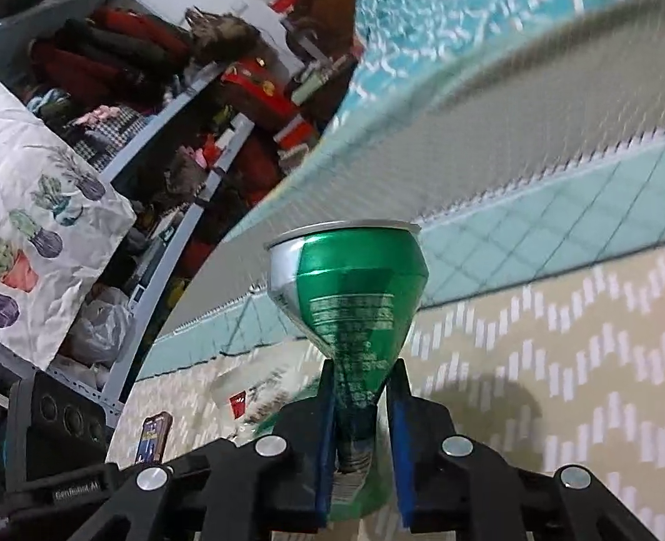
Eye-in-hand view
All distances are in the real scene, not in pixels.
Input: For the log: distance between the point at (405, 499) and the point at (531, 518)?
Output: 27 millimetres
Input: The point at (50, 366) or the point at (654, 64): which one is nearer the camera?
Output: the point at (654, 64)
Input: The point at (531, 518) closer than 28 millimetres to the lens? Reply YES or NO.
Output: NO
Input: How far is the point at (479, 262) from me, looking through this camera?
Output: 232 millimetres
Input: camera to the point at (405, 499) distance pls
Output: 68 millimetres
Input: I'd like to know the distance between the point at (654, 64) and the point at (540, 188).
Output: 176 millimetres
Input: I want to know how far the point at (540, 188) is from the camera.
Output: 230 millimetres
